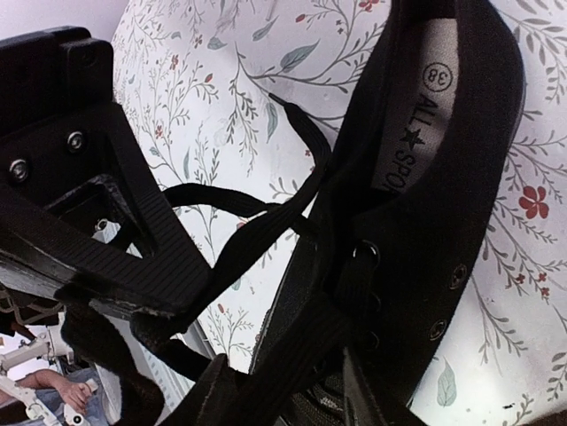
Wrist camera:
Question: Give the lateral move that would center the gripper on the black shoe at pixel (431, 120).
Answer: It's 2.2 inches to the right.

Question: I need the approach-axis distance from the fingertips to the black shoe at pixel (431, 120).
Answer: About 1.9 inches.

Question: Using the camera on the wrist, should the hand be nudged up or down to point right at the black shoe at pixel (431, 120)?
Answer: Up in the wrist-cam view.

